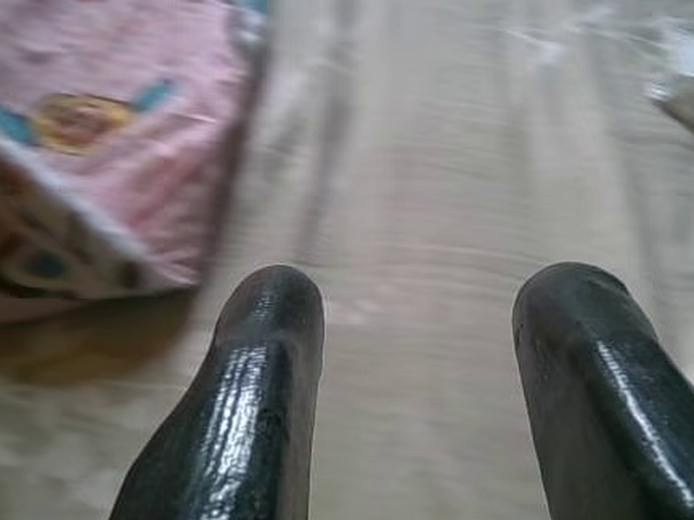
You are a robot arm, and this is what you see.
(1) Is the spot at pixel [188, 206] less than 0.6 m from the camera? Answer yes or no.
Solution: yes
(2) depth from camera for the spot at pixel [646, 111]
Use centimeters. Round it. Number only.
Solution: 53
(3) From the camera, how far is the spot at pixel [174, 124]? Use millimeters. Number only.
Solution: 452
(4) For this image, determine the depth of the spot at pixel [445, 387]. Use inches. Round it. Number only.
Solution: 15
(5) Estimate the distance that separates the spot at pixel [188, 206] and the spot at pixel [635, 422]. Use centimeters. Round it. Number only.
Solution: 37
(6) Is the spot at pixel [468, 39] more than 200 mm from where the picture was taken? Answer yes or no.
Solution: yes
